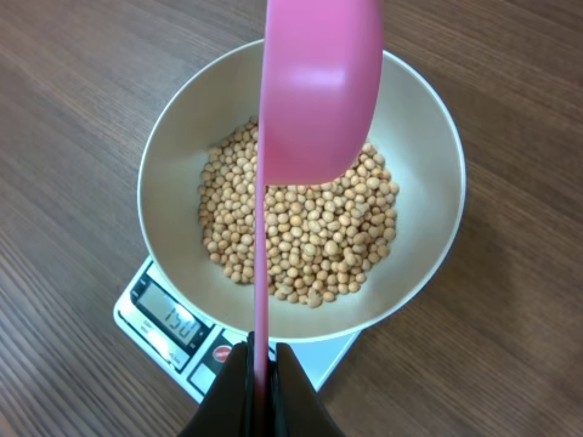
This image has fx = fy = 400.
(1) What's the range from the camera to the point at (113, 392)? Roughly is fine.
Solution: About 285 millimetres
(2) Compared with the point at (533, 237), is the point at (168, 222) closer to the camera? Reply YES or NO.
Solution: YES
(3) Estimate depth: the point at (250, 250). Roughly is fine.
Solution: About 242 millimetres
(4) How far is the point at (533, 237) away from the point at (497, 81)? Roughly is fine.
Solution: About 123 millimetres
